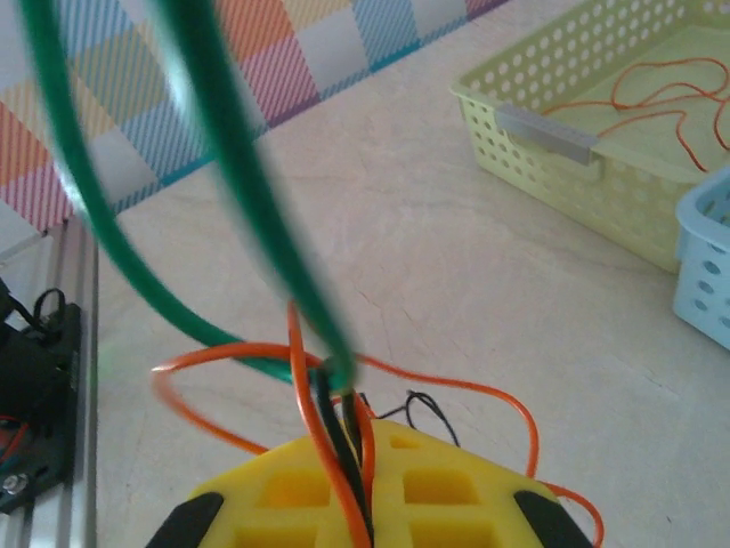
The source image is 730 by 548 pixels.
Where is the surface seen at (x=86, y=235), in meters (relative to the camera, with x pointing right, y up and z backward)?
(-0.345, 0.050, -0.560)

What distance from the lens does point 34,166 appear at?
558 mm

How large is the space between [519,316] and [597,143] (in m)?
0.113

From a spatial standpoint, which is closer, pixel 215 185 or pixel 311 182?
pixel 311 182

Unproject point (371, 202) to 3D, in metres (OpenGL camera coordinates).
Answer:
(0.011, 0.068, -0.420)

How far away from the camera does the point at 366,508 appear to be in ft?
0.200

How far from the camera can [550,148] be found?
281mm

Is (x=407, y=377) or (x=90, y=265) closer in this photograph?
(x=407, y=377)

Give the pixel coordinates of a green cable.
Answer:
(222,150)

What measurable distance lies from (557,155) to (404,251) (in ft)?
0.431

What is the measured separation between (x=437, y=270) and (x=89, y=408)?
29.9 centimetres

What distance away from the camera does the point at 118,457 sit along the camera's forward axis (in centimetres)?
31.7

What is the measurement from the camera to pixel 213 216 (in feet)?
1.618

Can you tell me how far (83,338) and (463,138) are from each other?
1.355ft

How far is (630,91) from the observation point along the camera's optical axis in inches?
15.75

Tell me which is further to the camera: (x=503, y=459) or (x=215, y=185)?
(x=215, y=185)

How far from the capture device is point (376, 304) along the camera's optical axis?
1.104 feet

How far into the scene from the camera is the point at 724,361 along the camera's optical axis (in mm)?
234

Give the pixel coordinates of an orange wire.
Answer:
(672, 91)
